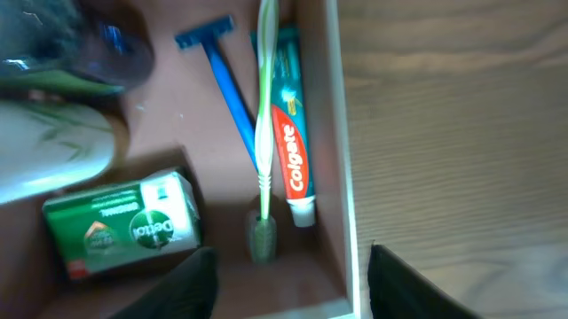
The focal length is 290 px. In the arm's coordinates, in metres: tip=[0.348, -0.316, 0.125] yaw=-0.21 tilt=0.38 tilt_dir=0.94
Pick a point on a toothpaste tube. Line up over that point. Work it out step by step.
Toothpaste tube: at (287, 98)
Where the gripper would land: (259, 189)
Offset right in the image: about 0.019 m
Offset up in the image: about 0.064 m
Image right, in the arm's axes = (cos(yaw), sin(yaw)) = (cos(-0.21), sin(-0.21)) = (0.978, -0.208)
Image up, in the arm's axes = (-sin(yaw), cos(yaw)) = (0.208, 0.978)
Move = offset right * image right + offset up * image up = 0.019 * (0.978, -0.208) + 0.064 * (0.208, 0.978) = (0.032, 0.059) m
New position = tip + move = (0.348, -0.316) + (0.032, 0.059) = (0.380, -0.257) m
Length of the move = sqrt(0.032^2 + 0.059^2) = 0.067 m
Already lined up (within 0.02 m)? 0.067 >= 0.02, so no
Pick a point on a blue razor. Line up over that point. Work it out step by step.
Blue razor: at (204, 35)
Where the gripper would land: (259, 189)
Offset right in the image: about -0.037 m
Offset up in the image: about 0.108 m
Image right, in the arm's axes = (cos(yaw), sin(yaw)) = (cos(-0.21), sin(-0.21)) = (0.978, -0.208)
Image up, in the arm's axes = (-sin(yaw), cos(yaw)) = (0.208, 0.978)
Move = offset right * image right + offset up * image up = -0.037 * (0.978, -0.208) + 0.108 * (0.208, 0.978) = (-0.014, 0.113) m
New position = tip + move = (0.348, -0.316) + (-0.014, 0.113) = (0.334, -0.203) m
Length of the move = sqrt((-0.014)^2 + 0.113^2) = 0.114 m
Already lined up (within 0.02 m)? 0.114 >= 0.02, so no
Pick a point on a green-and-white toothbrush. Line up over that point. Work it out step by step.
Green-and-white toothbrush: at (263, 227)
Where the gripper would land: (259, 189)
Offset right in the image: about 0.002 m
Offset up in the image: about -0.028 m
Image right, in the arm's axes = (cos(yaw), sin(yaw)) = (cos(-0.21), sin(-0.21)) = (0.978, -0.208)
Image up, in the arm's axes = (-sin(yaw), cos(yaw)) = (0.208, 0.978)
Move = offset right * image right + offset up * image up = 0.002 * (0.978, -0.208) + (-0.028) * (0.208, 0.978) = (-0.004, -0.028) m
New position = tip + move = (0.348, -0.316) + (-0.004, -0.028) = (0.344, -0.344) m
Length of the move = sqrt((-0.004)^2 + (-0.028)^2) = 0.028 m
Already lined up (within 0.02 m)? 0.028 >= 0.02, so no
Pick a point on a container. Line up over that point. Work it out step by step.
Container: at (303, 287)
Where the gripper would land: (259, 189)
Offset right in the image: about 0.024 m
Offset up in the image: about -0.053 m
Image right, in the arm's axes = (cos(yaw), sin(yaw)) = (cos(-0.21), sin(-0.21)) = (0.978, -0.208)
Image up, in the arm's axes = (-sin(yaw), cos(yaw)) = (0.208, 0.978)
Move = offset right * image right + offset up * image up = 0.024 * (0.978, -0.208) + (-0.053) * (0.208, 0.978) = (0.012, -0.057) m
New position = tip + move = (0.348, -0.316) + (0.012, -0.057) = (0.360, -0.373) m
Length of the move = sqrt(0.012^2 + (-0.057)^2) = 0.058 m
Already lined up (within 0.02 m)? 0.058 >= 0.02, so no
